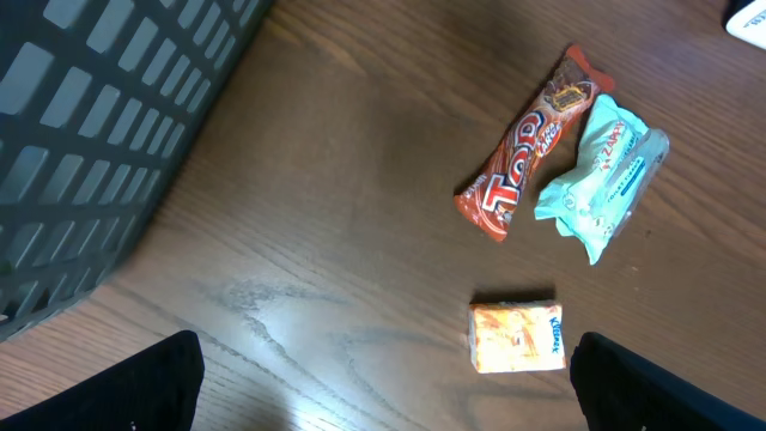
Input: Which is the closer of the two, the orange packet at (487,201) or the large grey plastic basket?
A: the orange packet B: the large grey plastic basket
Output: B
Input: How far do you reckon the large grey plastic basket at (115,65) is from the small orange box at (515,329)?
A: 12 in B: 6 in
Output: A
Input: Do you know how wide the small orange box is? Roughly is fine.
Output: 3 in
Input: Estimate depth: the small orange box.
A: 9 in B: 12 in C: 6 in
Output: B
